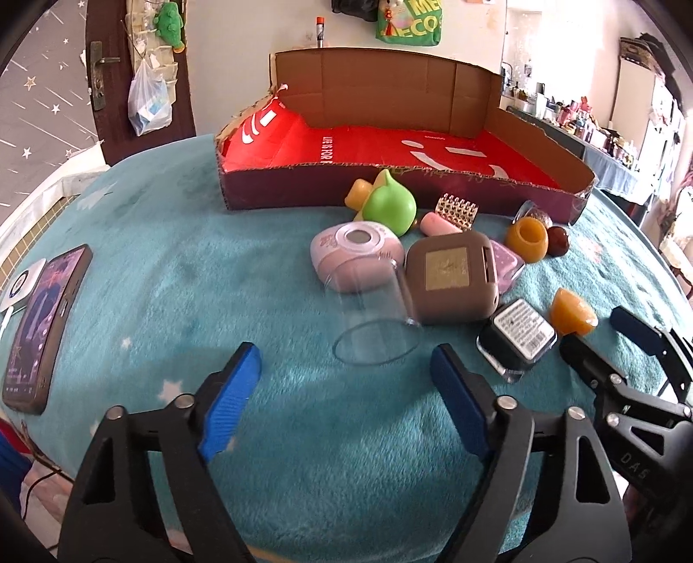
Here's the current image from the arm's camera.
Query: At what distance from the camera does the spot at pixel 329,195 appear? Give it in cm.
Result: It's about 19.9 cm away.
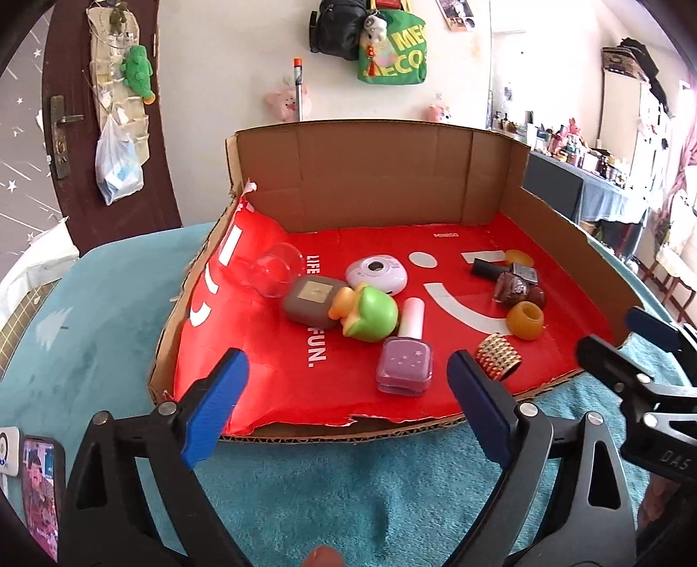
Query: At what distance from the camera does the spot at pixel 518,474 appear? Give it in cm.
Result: It's about 4.1 cm away.
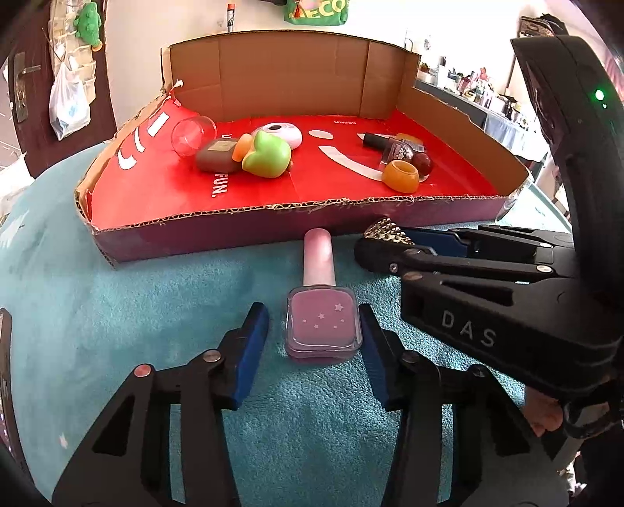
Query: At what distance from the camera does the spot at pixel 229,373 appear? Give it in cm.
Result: It's about 6.9 cm away.
